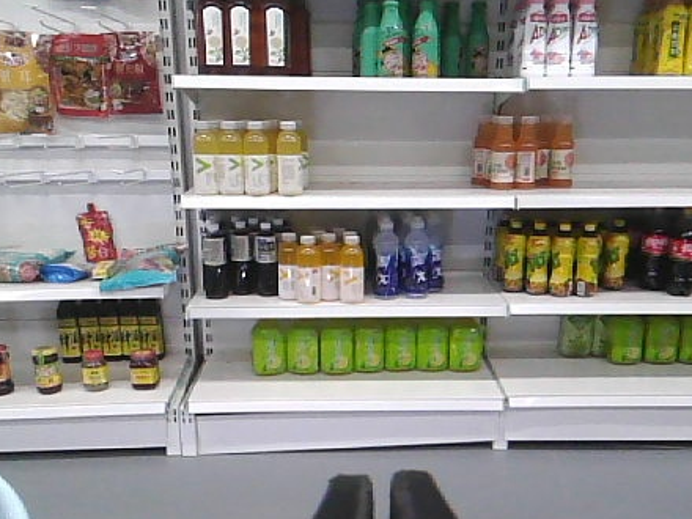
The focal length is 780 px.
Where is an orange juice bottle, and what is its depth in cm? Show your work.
Pixel: (500, 145)
Endpoints: (502, 117), (502, 187)
Size in pixels = 187 − 117 = 70 px
Physical size ≈ 18.9 cm
Depth = focal length × physical size / size in pixels = 780 × 18.9 / 70 = 210.6 cm
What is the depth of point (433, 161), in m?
2.31
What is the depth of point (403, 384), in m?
2.25
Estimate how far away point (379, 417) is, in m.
2.16
